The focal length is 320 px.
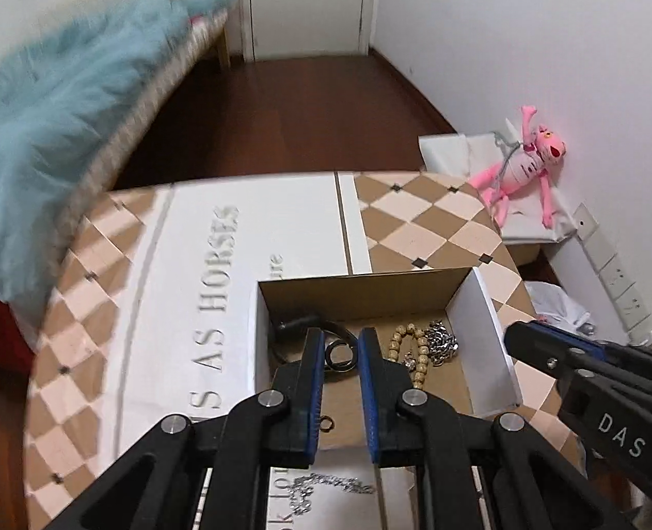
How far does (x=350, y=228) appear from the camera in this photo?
0.359m

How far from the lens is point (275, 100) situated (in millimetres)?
1488

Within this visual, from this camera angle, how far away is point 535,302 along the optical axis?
0.667 meters

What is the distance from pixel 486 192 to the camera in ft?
2.547

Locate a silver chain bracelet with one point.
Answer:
(301, 494)

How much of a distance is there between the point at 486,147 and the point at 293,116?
2.953 ft

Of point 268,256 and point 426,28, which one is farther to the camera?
point 426,28

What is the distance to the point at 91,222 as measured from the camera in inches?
14.21

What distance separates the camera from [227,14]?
140.6 cm

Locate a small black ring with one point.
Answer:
(341, 356)

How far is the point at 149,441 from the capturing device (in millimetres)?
56

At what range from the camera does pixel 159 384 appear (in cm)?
24.5

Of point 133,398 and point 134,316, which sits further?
point 134,316

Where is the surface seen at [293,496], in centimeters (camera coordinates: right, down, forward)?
(-2.7, 17.9, 19.7)

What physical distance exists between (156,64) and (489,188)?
3.251ft

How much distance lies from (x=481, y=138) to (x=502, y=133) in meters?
0.079

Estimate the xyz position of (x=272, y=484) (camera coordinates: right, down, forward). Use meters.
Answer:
(-0.043, 0.172, 0.202)

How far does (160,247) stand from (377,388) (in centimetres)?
33.1

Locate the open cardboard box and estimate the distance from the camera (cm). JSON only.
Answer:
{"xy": [491, 347], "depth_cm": 21.4}

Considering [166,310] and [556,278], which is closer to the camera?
[166,310]
